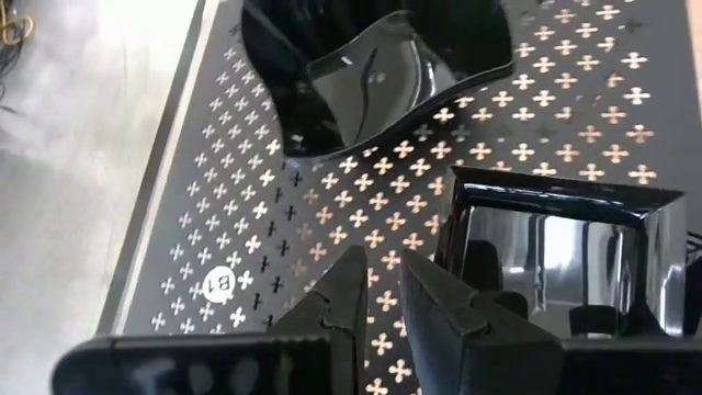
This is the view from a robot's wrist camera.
fingers closest to the glossy square mini plate at (x=548, y=247) or the wavy-rimmed plate at (x=373, y=77)	glossy square mini plate
